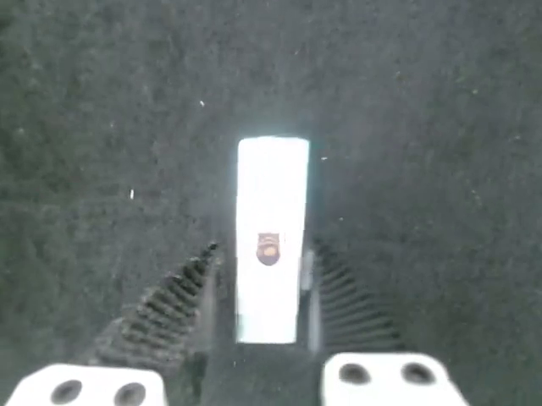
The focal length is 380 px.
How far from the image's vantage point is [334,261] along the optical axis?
0.114 metres

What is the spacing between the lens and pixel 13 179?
119 mm

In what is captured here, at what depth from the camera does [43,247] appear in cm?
12.3

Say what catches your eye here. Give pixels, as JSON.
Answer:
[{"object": "eraser", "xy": [271, 204]}]

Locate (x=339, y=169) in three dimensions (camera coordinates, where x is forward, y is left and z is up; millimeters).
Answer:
(122, -23, 9)

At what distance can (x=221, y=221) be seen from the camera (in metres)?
0.124

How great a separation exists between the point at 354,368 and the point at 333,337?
0.43 inches

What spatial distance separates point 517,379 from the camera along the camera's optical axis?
0.138 meters

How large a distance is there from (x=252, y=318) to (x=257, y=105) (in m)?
0.065

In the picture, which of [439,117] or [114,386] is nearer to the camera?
[114,386]

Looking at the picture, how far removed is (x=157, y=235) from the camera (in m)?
0.124

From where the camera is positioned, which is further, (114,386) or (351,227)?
(351,227)

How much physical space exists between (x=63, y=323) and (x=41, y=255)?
0.024m

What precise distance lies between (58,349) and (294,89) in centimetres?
11.5

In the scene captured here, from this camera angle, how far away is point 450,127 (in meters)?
0.122

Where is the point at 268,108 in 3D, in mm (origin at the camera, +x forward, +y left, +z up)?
(118, -1, 28)

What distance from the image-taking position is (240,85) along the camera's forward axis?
0.383 feet

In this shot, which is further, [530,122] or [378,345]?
[530,122]
